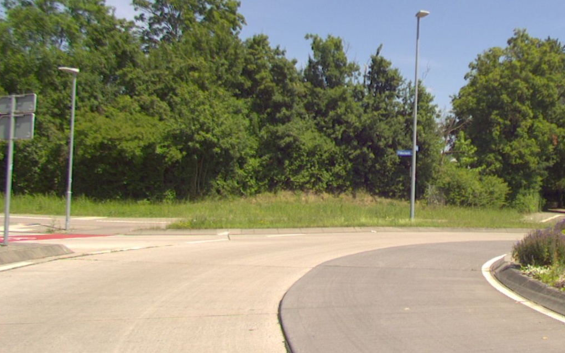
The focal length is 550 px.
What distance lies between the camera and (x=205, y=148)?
1158 inches

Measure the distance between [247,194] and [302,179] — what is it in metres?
3.14

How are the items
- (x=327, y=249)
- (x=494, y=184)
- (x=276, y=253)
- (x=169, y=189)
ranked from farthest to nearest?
(x=494, y=184) > (x=169, y=189) > (x=327, y=249) > (x=276, y=253)

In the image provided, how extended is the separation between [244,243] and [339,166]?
1741 cm

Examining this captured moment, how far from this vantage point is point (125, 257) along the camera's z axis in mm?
11459

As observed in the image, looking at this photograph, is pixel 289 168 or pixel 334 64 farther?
pixel 334 64

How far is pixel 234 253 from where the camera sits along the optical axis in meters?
12.5

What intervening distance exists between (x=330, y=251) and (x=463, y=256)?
124 inches

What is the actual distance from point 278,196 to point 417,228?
37.6ft

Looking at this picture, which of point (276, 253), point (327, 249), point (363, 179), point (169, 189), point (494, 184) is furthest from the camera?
point (494, 184)

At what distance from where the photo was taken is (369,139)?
3214 cm

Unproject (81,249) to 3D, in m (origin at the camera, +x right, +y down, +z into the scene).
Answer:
(-4.38, 1.58, 13.25)

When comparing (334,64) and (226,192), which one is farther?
(334,64)

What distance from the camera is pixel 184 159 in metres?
30.7

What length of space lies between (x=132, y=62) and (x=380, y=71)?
14.8 meters

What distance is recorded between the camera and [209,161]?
1190 inches

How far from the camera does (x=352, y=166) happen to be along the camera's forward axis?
31972 mm

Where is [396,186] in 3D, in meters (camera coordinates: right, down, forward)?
(6.93, 0.62, 32.80)

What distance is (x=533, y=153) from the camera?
42294 millimetres

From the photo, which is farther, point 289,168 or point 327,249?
point 289,168

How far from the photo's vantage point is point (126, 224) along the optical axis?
2220 centimetres

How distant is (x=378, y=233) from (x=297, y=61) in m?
17.2

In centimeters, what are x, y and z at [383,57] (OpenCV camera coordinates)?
(607, -697, 3262)
